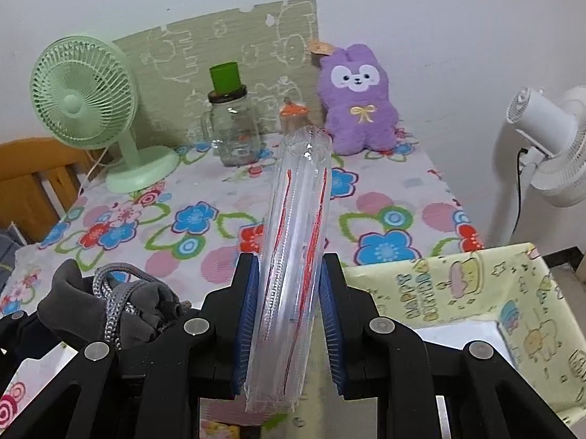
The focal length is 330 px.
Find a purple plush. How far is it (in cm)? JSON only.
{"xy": [362, 118], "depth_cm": 55.8}
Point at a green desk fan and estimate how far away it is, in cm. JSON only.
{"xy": [84, 94], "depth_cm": 44.7}
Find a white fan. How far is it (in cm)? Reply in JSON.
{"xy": [562, 135], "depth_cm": 50.0}
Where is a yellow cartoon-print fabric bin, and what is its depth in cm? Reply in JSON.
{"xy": [506, 286], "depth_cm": 22.8}
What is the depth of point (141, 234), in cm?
47.3
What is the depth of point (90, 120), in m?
0.48
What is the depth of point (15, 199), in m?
0.80
